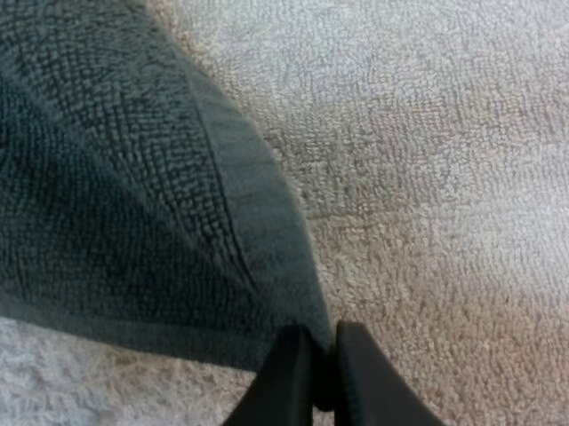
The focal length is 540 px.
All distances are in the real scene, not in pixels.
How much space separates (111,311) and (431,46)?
0.449 feet

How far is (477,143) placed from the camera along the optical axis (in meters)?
0.190

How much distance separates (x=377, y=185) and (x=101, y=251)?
0.303 ft

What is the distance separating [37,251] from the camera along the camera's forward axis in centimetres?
14.5

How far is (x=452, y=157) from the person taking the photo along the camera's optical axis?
189mm

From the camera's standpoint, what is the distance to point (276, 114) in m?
0.184

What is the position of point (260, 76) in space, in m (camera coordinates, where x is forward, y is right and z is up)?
(0.184, -0.010, 0.049)

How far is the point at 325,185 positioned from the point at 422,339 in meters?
0.062

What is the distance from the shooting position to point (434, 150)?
189 millimetres

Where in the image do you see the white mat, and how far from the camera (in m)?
(444, 133), 0.189 m

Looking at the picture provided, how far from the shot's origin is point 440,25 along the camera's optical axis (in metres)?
0.191

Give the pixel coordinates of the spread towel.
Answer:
[108,178]

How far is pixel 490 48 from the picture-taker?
0.193 m

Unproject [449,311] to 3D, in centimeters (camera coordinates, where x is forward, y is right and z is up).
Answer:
(18.7, 5.4, -3.1)

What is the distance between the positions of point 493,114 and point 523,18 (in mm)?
37

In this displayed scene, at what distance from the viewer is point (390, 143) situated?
187 millimetres
